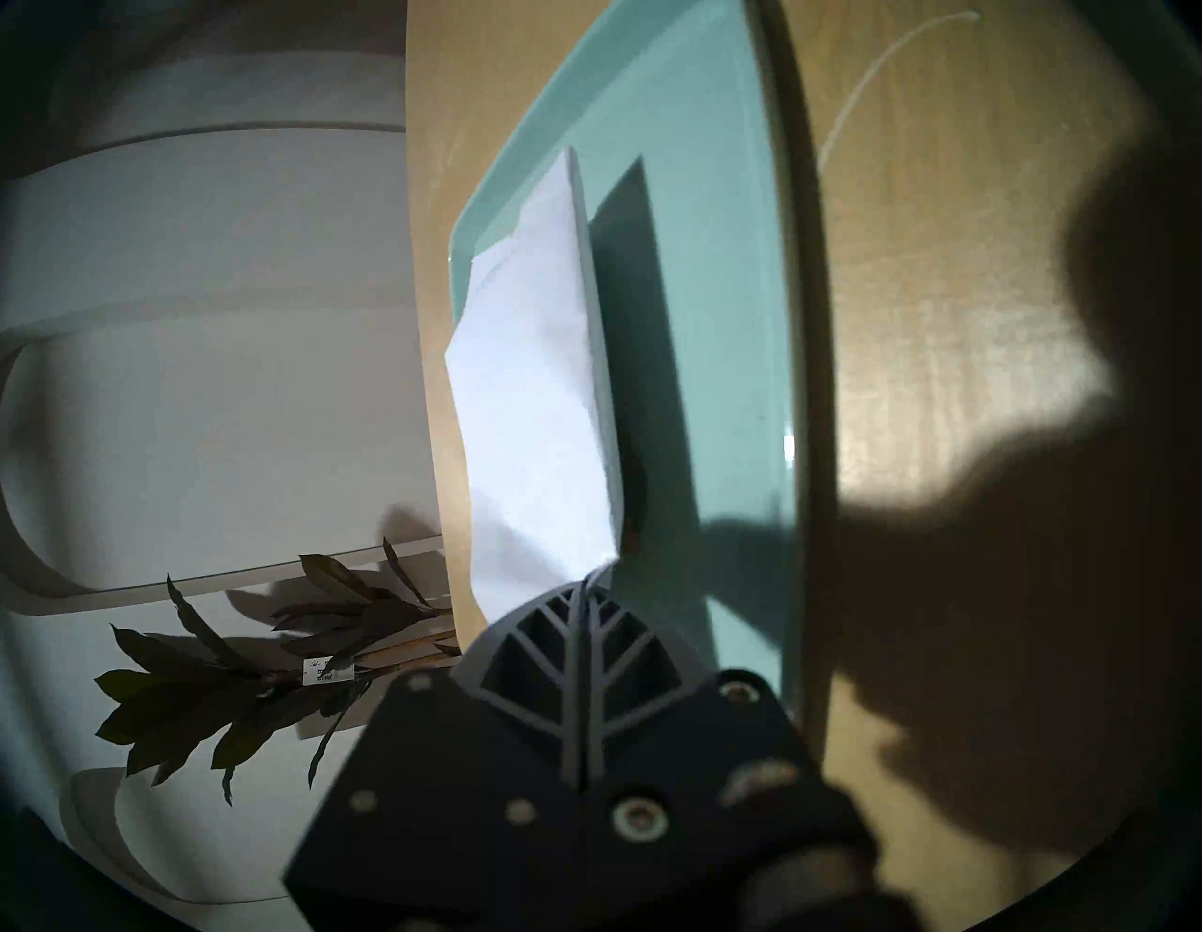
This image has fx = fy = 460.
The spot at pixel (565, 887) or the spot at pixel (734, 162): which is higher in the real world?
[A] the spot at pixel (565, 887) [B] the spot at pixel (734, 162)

A

